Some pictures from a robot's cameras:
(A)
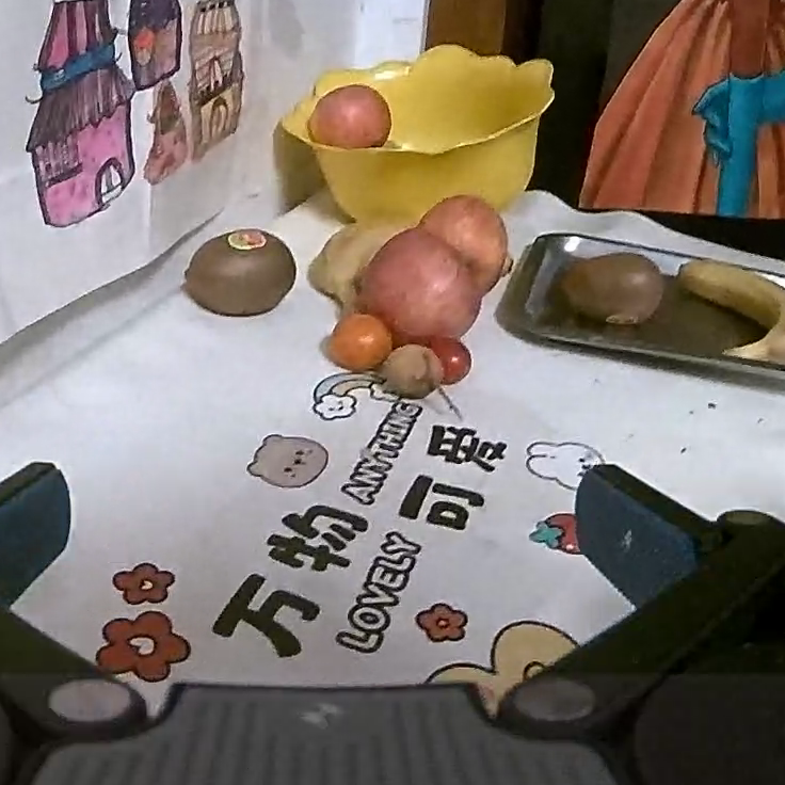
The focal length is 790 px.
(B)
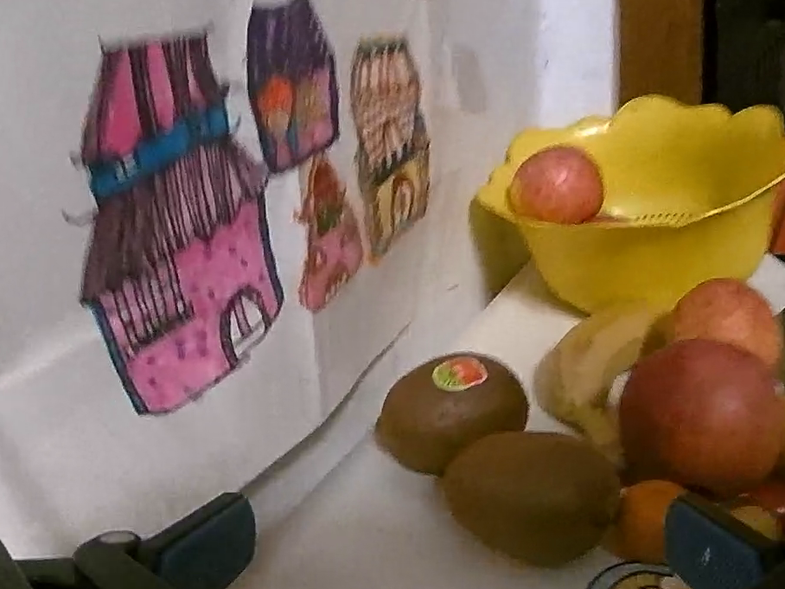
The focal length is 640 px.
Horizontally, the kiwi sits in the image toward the right.
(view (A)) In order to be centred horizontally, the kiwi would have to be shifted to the right.
